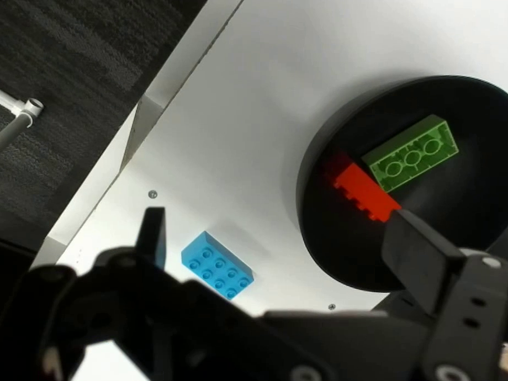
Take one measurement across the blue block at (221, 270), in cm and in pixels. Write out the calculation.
True size ≈ 6.8 cm
Opposite edges: (189, 243), (243, 289)
Apparent size = √((243 − 189)² + (289 − 243)²) = 71 px
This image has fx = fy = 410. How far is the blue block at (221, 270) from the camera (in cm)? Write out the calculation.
Depth = focal length × true size / apparent size = 410 × 6.8 / 71 = 39.3 cm
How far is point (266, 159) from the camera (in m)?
0.345
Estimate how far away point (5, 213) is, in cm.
120.3
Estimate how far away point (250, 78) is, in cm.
31.6
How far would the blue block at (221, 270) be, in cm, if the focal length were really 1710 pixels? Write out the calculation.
Depth = focal length × true size / apparent size = 1710 × 6.8 / 71 = 163.8 cm
